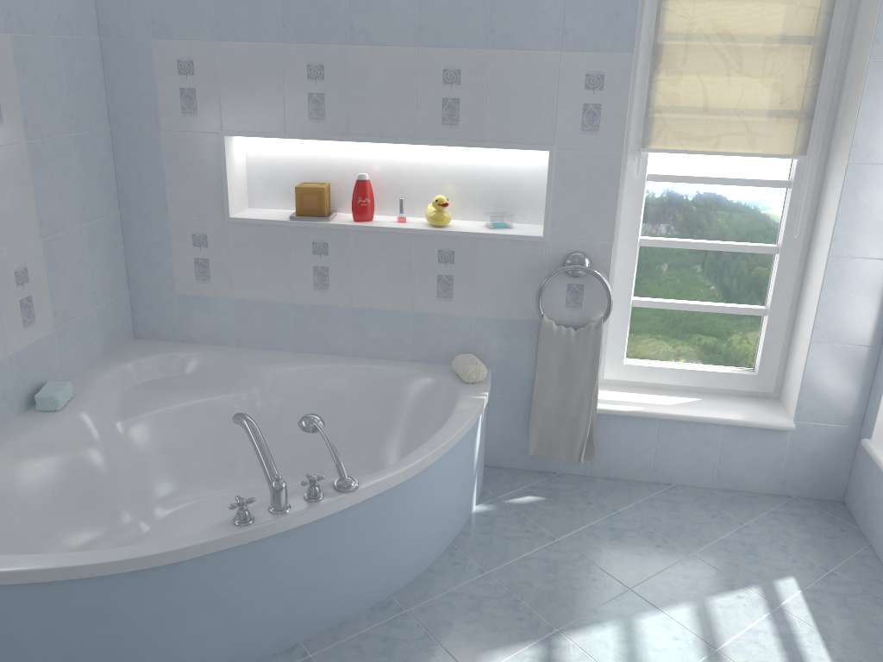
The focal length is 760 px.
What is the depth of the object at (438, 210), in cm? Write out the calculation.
Endpoints: (438, 194), (438, 226)
True span: about 12.4 cm
Apparent span = 226 - 194 = 32 px
Distance from the camera = focal length * true span / apparent span = 760 * 12.4 / 32 = 294.5 cm
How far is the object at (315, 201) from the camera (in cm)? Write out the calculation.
Endpoints: (291, 214), (334, 214)
True span: about 17.2 cm
Apparent span = 334 - 291 = 43 px
Distance from the camera = focal length * true span / apparent span = 760 * 17.2 / 43 = 304.0 cm
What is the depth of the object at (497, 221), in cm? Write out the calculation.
Endpoints: (486, 220), (513, 220)
True span: about 10.4 cm
Apparent span = 513 - 486 = 27 px
Distance from the camera = focal length * true span / apparent span = 760 * 10.4 / 27 = 292.7 cm
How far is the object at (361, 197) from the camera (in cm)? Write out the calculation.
Endpoints: (363, 173), (362, 221)
True span: about 19.1 cm
Apparent span = sqrt((363 - 362)^2 + (221 - 173)^2) = 48 px
Distance from the camera = focal length * true span / apparent span = 760 * 19.1 / 48 = 302.4 cm
